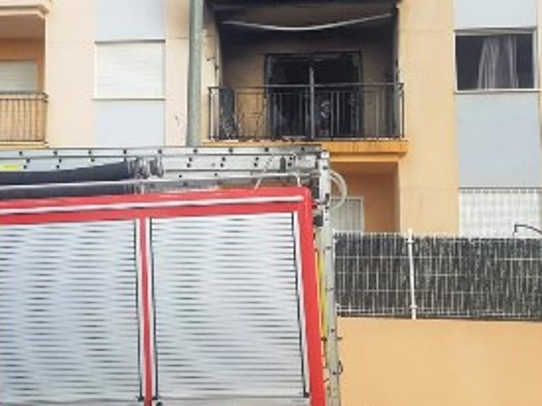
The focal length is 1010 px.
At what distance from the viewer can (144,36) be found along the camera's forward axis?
1961cm

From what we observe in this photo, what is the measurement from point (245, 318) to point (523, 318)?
637 centimetres

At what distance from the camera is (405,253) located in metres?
12.9

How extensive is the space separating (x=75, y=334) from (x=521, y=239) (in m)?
7.09

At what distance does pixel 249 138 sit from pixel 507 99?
491 centimetres

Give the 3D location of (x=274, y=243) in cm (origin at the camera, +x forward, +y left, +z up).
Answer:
(729, -2, -29)

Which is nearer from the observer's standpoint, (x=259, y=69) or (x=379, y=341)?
(x=379, y=341)

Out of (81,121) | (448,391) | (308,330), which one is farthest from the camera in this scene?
(81,121)

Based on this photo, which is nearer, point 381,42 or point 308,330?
point 308,330

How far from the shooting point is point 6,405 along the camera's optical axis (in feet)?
24.1

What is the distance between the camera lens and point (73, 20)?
19.7 m

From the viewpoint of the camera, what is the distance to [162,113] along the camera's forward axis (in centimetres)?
1953

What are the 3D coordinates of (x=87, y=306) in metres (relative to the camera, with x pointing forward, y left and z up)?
(7.38, 1.34, -0.75)

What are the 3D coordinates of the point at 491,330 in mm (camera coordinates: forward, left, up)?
(12557, -2650, -1516)

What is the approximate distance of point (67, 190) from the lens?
25.4 ft

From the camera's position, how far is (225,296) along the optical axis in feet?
24.0

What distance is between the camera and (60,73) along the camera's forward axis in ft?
64.6

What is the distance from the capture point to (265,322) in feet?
23.8

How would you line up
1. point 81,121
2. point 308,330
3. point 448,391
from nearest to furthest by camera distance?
point 308,330, point 448,391, point 81,121

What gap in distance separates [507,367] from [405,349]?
121cm

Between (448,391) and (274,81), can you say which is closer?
(448,391)

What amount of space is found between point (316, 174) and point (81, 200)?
1.82m

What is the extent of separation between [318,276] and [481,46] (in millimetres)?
12558
